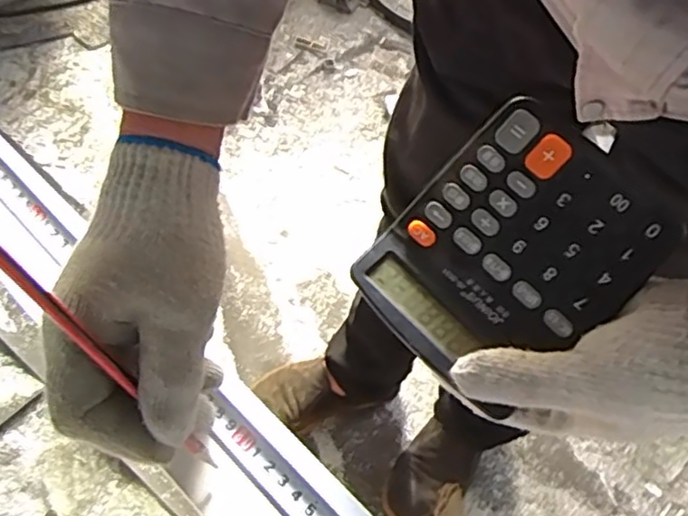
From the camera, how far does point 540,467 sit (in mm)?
1015

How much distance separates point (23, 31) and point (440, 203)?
140.4cm

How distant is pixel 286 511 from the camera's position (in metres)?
0.324

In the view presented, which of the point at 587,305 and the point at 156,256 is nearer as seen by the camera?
the point at 156,256

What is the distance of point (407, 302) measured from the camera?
1.175 feet

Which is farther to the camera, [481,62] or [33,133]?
[33,133]

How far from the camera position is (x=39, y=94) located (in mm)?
1329

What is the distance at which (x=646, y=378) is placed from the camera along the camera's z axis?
0.293m

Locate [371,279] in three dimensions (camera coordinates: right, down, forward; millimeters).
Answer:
(15, 12, 362)

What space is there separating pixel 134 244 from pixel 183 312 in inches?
1.48

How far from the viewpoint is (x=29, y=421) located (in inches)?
38.30

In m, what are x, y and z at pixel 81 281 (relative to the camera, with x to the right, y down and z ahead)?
(-0.116, 0.011, 0.279)

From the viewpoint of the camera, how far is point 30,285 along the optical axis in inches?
10.23

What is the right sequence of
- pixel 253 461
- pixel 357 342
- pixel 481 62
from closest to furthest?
pixel 253 461
pixel 481 62
pixel 357 342

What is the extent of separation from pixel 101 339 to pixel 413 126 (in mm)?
441

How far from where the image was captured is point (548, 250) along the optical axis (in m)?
0.349

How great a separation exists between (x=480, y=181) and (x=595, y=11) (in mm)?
101

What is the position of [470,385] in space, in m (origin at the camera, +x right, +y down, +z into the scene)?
(0.064, 0.065, 0.330)

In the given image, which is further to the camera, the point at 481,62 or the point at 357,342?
the point at 357,342

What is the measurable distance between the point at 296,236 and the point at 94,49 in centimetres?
68.4

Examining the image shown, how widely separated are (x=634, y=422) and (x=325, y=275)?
0.877 m

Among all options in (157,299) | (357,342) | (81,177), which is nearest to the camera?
(157,299)

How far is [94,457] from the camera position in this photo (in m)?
0.941
